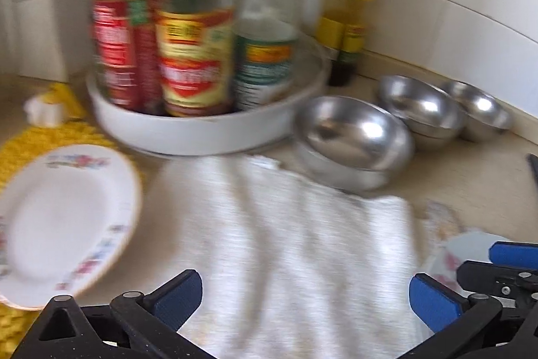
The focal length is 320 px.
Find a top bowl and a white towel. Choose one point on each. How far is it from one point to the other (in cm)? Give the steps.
Top bowl: at (350, 145), depth: about 31.9 cm
White towel: at (305, 268), depth: about 24.6 cm
Difference in the image plane: about 11.7 cm
Depth difference = 31.9 - 24.6 = 7.3 cm
Total distance = sqrt(difference in the image plane^2 + depth difference^2) = sqrt(11.7^2 + 7.3^2) = 13.8 cm
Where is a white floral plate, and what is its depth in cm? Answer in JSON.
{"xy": [65, 218], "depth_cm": 22.1}
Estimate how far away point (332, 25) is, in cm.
38.0
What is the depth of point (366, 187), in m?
0.285
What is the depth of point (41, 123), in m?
0.268
